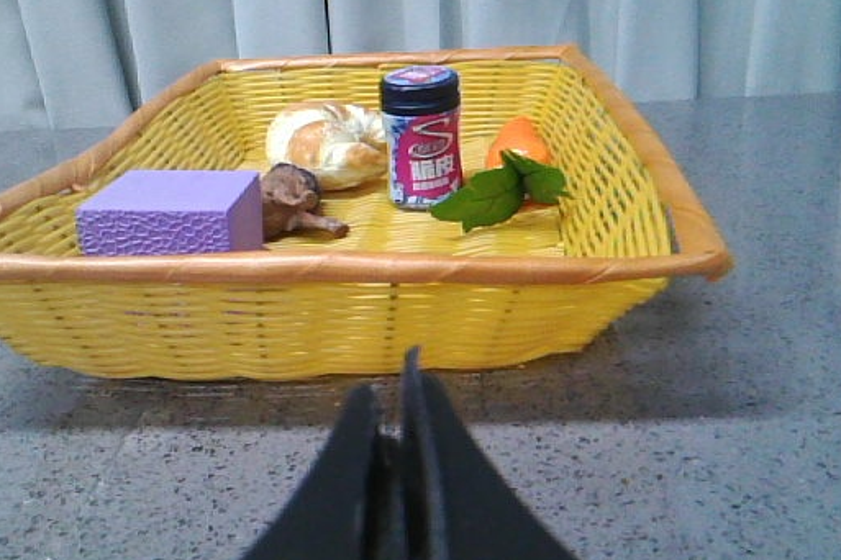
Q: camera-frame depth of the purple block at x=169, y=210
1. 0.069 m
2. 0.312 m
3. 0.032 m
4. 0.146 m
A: 2
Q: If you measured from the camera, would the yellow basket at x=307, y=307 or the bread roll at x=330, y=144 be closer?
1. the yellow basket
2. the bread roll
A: 1
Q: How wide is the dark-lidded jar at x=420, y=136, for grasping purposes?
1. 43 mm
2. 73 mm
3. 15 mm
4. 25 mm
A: 1
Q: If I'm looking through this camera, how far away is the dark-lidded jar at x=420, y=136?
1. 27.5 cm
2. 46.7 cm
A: 2
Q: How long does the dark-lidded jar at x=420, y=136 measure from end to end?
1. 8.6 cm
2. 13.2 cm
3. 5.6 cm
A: 1
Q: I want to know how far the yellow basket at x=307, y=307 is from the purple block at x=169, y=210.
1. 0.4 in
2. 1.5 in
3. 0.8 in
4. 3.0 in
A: 4
